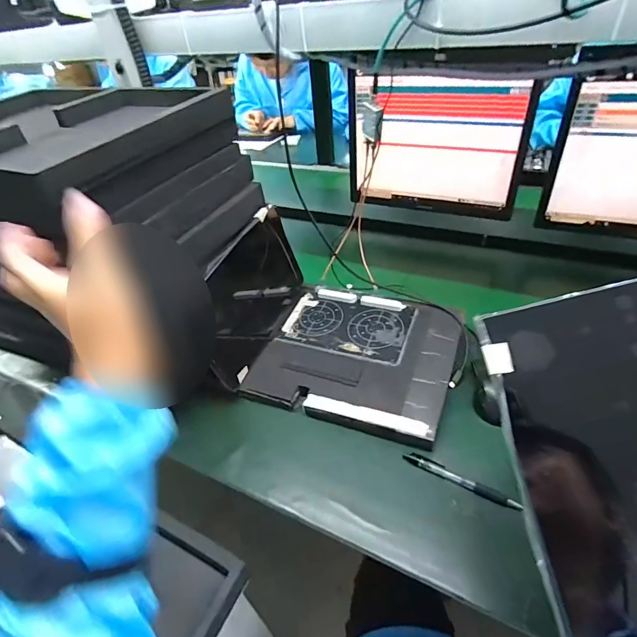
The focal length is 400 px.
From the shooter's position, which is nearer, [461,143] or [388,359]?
[388,359]

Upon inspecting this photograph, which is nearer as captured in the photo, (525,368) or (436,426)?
(525,368)

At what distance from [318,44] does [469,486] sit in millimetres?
585

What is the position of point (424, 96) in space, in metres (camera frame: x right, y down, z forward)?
(0.214, -0.450, 0.814)

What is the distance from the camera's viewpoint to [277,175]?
1355mm

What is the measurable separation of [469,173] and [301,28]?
481 millimetres

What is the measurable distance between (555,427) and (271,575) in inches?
37.60

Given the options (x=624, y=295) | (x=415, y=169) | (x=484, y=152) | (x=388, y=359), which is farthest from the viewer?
(x=415, y=169)

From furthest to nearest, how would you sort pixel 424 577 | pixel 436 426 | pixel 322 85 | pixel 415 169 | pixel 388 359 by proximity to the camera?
pixel 322 85 > pixel 415 169 > pixel 388 359 > pixel 436 426 > pixel 424 577

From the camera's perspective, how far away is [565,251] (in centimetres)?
82.7

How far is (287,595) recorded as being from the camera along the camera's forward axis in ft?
3.35

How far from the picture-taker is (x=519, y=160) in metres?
0.77

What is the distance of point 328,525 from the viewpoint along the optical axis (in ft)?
1.56

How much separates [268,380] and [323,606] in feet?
2.46

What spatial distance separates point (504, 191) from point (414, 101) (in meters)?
0.26

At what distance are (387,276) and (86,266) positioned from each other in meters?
0.60

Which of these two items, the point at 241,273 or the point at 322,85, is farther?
the point at 322,85

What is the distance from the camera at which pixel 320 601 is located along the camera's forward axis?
101.6 cm

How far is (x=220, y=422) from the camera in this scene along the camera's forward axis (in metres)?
0.57

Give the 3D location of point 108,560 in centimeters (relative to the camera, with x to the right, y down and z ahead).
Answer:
(-15.0, 17.4, 28.9)

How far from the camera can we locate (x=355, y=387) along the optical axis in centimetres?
57.9

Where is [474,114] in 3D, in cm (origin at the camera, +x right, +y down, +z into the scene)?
(30.2, -39.7, 78.1)

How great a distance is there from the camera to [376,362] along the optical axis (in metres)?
0.60
